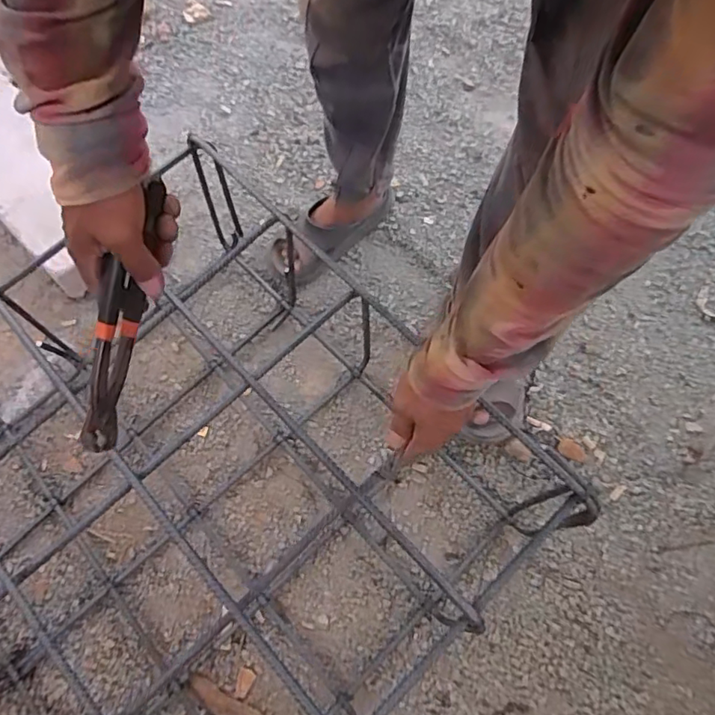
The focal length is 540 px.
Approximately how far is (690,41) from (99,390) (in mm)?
421

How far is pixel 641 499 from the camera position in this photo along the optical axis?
0.791 meters

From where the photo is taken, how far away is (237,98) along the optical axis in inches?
43.35

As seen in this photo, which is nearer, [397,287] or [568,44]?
[568,44]

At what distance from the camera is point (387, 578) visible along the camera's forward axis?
750 millimetres

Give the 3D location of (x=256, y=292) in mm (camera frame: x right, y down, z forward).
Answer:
(-178, -114, 936)

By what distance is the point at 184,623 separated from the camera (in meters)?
0.723

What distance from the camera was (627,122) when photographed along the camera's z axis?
27.8 centimetres

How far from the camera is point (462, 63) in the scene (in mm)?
1118

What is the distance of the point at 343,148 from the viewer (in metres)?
0.812

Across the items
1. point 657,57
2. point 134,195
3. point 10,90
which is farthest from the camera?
point 10,90

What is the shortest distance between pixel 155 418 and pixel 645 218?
29.31 inches

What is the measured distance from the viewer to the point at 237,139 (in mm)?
1058

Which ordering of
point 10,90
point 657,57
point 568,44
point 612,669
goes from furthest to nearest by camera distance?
point 10,90 → point 612,669 → point 568,44 → point 657,57

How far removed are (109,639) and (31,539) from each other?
0.623 ft

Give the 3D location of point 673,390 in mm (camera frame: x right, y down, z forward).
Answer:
(479, 52, 849)

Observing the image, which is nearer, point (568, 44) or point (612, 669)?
point (568, 44)

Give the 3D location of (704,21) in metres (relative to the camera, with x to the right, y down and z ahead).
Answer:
(0.136, -0.132, 0.225)

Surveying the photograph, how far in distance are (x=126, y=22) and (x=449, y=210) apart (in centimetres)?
72.5

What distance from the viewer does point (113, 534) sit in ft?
2.529

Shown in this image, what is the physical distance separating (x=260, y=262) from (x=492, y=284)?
0.620m

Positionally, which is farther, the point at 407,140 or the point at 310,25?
the point at 407,140

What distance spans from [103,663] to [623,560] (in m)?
0.727
